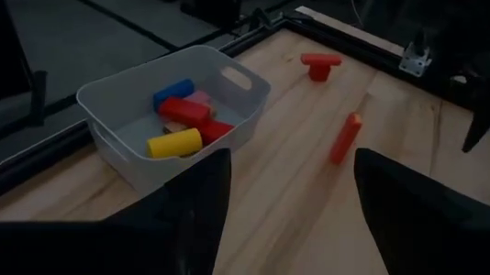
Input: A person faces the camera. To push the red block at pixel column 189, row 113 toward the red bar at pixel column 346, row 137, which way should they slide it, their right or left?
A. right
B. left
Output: B.
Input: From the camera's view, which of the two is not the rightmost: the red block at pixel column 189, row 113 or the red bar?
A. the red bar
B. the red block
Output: B.
